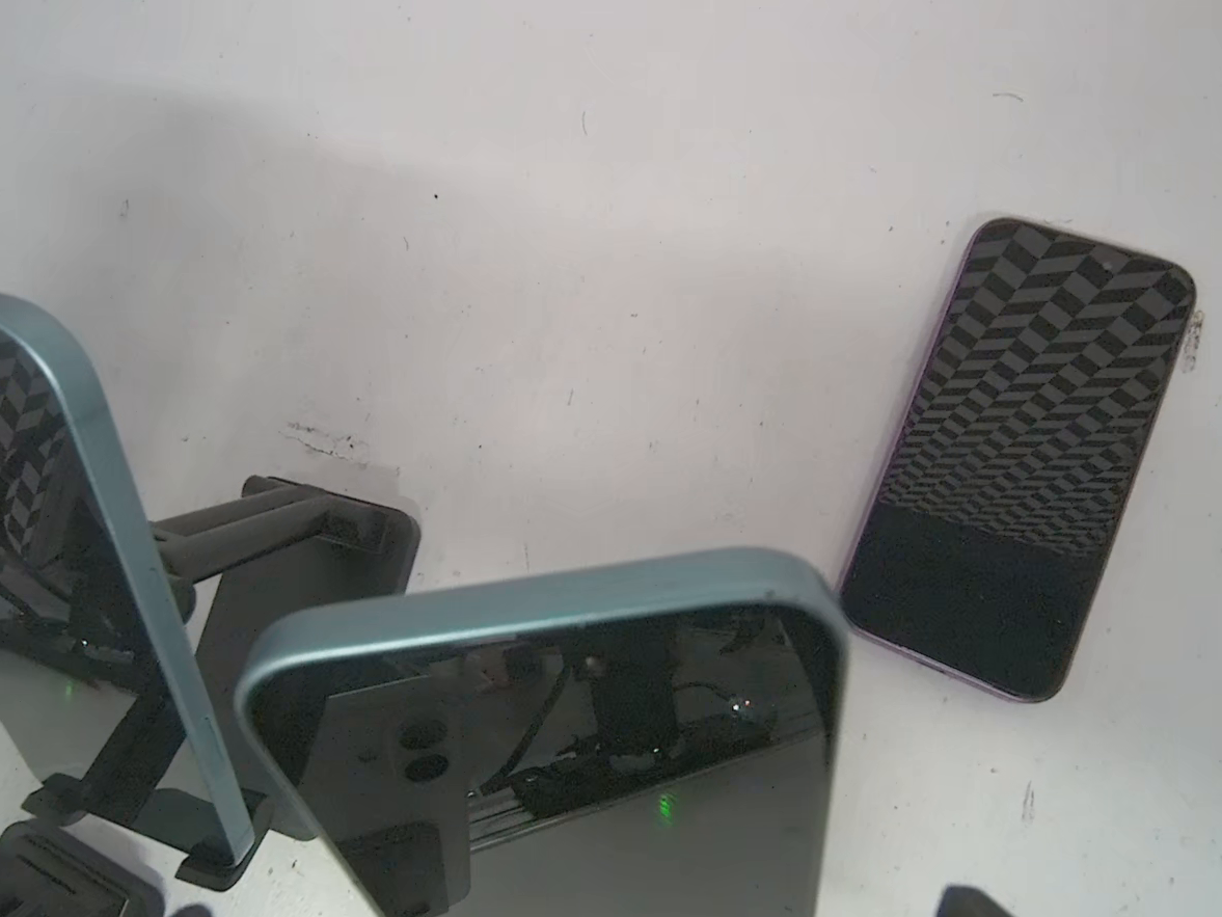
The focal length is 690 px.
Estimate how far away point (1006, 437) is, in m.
0.230
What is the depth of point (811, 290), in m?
0.259
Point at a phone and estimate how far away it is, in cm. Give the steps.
Position in the image: (982, 547)
Edge pixels: (938, 667), (1100, 242)
Size in pixels = sqrt((1100 - 938)**2 + (667 - 242)**2) = 455 px
True size ~ 15.0 cm
Depth = focal length * true size / size in pixels = 690 * 15.0 / 455 = 22.7 cm
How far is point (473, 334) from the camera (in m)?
0.278
